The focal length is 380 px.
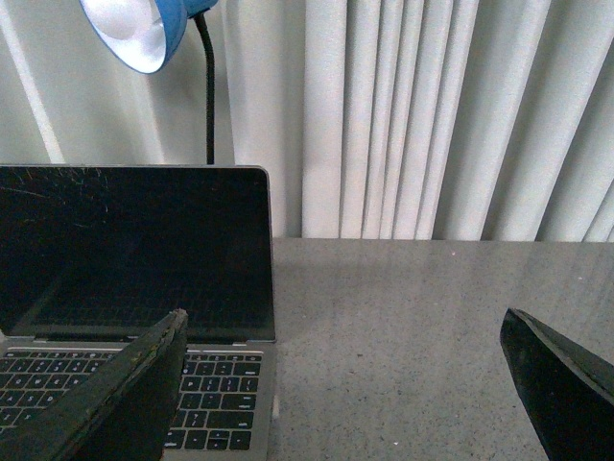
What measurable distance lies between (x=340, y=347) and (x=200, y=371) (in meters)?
0.153

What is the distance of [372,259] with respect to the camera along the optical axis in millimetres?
578

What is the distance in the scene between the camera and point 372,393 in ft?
1.241

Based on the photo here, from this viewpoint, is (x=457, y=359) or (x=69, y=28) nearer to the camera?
(x=457, y=359)

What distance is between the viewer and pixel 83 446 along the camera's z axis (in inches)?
2.38

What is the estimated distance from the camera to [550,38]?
0.494 m

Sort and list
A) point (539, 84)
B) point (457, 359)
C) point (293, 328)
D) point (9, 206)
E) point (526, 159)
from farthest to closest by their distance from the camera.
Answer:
point (526, 159) > point (539, 84) > point (293, 328) > point (457, 359) > point (9, 206)

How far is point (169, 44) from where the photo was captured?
348 mm

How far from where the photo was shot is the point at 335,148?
0.540m

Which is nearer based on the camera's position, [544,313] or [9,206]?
[9,206]

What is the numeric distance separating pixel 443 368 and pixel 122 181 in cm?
36.0

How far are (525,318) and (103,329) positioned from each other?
43.4 centimetres

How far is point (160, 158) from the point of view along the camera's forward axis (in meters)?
0.560

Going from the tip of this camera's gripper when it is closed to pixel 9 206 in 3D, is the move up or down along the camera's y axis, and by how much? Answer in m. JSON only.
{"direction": "up", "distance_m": 0.046}

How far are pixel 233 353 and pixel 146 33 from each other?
1.083ft

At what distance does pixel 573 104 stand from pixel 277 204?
1.421 ft

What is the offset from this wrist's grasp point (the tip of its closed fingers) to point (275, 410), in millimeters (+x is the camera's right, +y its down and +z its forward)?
(-38, 144, 261)

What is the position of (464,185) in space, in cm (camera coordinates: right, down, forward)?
(24.7, -7.7, 59.8)

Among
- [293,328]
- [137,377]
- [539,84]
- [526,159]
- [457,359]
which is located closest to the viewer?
[137,377]

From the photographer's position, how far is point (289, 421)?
0.352 metres

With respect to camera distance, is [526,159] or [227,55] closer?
[227,55]

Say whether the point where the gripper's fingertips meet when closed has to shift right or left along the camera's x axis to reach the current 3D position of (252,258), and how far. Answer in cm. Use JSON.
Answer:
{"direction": "left", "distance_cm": 5.8}

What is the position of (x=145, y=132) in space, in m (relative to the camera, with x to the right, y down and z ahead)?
(-0.239, -0.152, 0.560)

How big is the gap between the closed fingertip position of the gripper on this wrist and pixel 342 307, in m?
0.395

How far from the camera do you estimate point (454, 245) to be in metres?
0.616

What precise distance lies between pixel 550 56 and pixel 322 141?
1.050 feet

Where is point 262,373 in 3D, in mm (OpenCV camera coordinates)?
(-46, 141, 389)
